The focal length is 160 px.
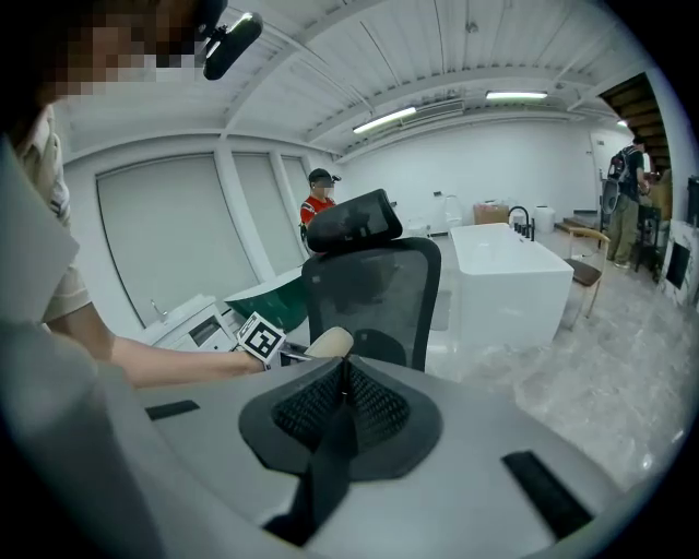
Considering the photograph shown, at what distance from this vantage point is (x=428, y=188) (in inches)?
128.78

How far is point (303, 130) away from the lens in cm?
240.1

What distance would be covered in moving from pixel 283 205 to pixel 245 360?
9.603 feet

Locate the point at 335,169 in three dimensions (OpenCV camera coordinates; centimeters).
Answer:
(-37.0, -269.4, 366.2)

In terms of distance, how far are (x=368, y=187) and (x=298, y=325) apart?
12.041 feet

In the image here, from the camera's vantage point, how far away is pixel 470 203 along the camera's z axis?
2.96 meters

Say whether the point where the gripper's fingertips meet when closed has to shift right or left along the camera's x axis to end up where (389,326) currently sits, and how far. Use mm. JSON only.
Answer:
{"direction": "right", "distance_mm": 131}

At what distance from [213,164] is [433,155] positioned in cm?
400.5

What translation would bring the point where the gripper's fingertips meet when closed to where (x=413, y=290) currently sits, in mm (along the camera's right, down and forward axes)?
(196, -17, 378)

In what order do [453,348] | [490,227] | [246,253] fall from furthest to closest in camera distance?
[246,253] → [490,227] → [453,348]

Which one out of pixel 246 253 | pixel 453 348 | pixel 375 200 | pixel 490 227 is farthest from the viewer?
pixel 246 253

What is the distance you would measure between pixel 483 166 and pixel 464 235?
98.18 inches

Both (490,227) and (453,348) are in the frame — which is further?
(490,227)

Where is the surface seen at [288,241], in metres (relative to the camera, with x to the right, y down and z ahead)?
(-1.068, -0.641, 2.733)

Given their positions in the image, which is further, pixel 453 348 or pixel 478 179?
pixel 478 179

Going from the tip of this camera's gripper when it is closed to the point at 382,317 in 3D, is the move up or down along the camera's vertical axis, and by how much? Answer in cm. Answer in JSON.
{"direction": "down", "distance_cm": 7.2}

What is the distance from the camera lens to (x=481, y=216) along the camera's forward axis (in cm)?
260.3

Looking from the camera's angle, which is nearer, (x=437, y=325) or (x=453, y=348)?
(x=453, y=348)

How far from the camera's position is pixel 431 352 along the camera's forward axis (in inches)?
42.90

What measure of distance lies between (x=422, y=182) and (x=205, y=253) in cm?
419.7

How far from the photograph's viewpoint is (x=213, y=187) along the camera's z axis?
167.3 centimetres

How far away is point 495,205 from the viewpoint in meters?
2.48

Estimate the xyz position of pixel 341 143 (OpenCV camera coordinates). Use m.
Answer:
(-0.230, -3.266, 3.356)

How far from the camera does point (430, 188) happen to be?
10.664 ft

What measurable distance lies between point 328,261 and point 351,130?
12.321 ft

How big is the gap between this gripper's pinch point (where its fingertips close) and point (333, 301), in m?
0.51

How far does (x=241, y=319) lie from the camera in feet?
6.21
